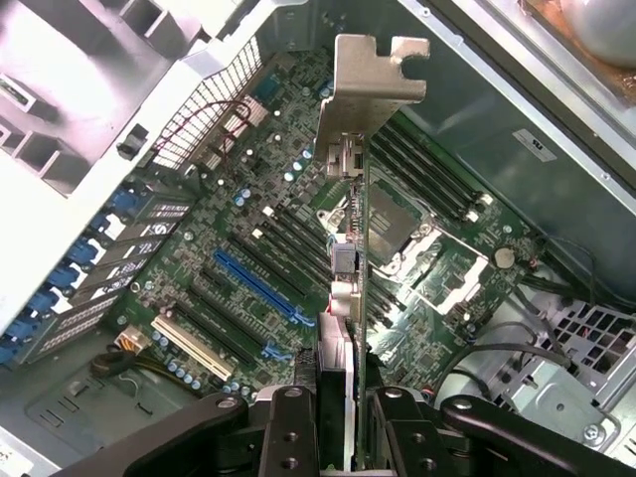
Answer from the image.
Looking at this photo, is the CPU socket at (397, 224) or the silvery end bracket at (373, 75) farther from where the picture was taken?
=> The CPU socket is deeper.
